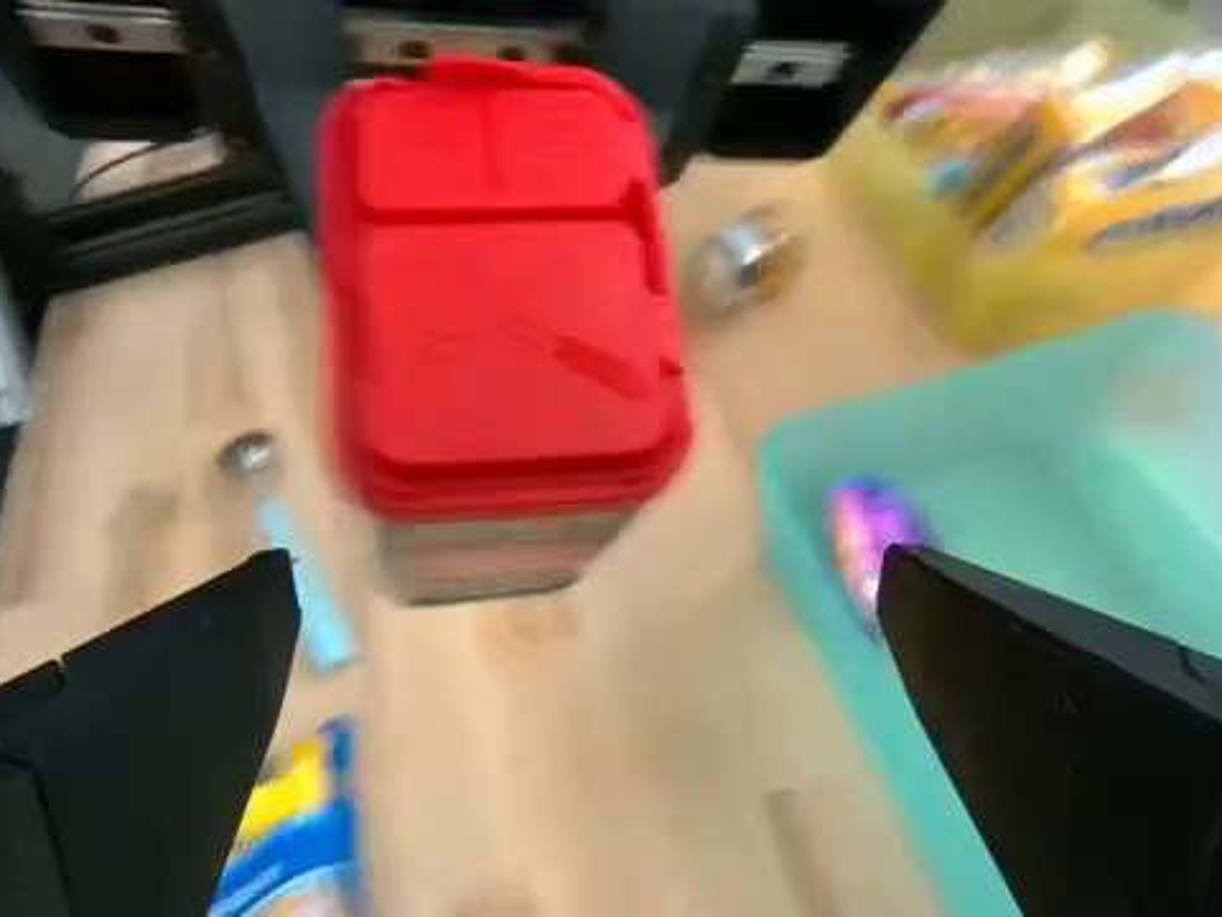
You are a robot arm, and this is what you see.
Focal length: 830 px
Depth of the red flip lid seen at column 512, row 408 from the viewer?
0.10 m
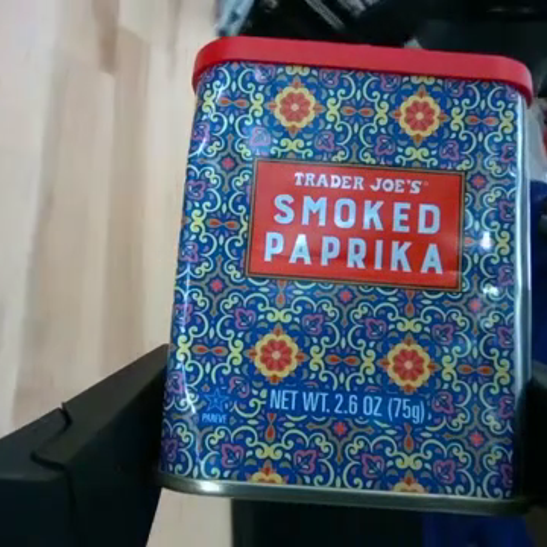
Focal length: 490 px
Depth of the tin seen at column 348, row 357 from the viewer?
0.08 m
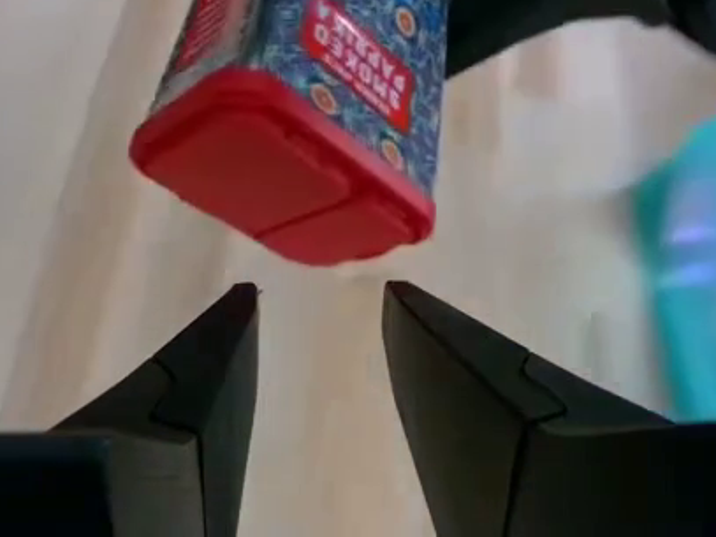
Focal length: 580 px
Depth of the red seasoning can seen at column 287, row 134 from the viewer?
0.12 m
